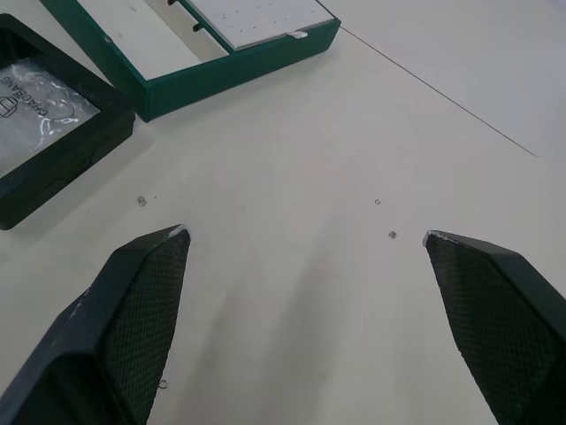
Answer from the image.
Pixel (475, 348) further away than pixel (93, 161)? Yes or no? No.
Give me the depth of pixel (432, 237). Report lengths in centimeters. About 9.9 centimeters.
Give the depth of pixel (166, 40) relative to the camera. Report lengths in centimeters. About 19.8 centimeters.
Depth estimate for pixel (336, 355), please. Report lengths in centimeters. About 14.8 centimeters.
